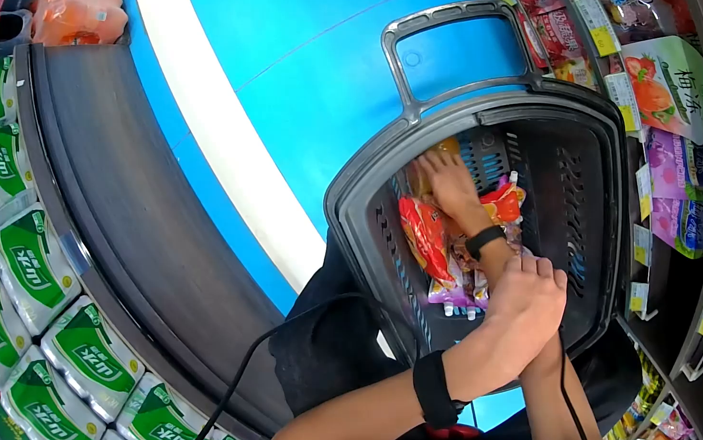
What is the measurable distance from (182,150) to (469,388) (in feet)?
2.732

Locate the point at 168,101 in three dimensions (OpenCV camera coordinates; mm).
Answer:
(-526, -319, 662)

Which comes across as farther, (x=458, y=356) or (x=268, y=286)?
(x=268, y=286)

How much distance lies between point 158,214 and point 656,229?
992 millimetres

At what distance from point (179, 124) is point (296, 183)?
38.7 centimetres

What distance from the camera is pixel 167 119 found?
67.5cm

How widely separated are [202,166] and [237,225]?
18.8 centimetres

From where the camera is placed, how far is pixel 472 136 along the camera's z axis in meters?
0.553

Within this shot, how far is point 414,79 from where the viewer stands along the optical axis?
583 millimetres

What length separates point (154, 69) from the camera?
0.627 meters

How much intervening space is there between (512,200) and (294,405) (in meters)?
0.509

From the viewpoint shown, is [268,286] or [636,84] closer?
[636,84]

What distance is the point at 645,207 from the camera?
0.267 meters

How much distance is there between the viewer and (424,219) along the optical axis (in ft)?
1.524

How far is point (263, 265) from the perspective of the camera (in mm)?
792

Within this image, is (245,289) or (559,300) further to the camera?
(245,289)

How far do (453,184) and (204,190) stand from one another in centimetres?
63.7

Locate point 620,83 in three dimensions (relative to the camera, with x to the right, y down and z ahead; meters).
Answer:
(0.337, -0.175, 0.224)

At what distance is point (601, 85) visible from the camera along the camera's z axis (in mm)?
256

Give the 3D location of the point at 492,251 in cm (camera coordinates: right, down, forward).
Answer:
(20.7, 4.8, 39.7)

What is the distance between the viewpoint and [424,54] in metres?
0.558
